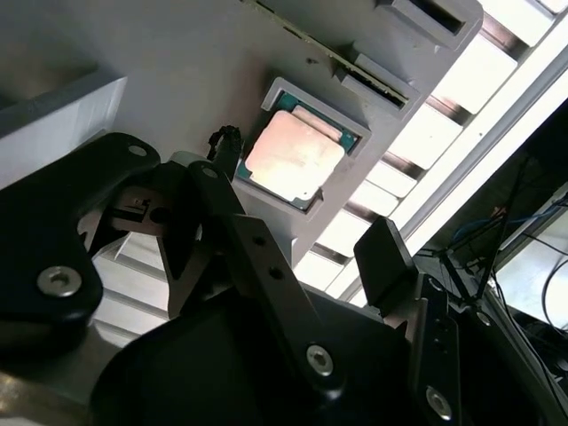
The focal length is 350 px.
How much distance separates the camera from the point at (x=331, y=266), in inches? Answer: 10.1 in.
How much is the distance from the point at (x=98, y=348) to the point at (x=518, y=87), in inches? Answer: 8.7 in.
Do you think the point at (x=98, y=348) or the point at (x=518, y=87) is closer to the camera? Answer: The point at (x=98, y=348).
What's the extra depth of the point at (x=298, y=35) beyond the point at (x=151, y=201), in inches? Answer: 2.2 in.
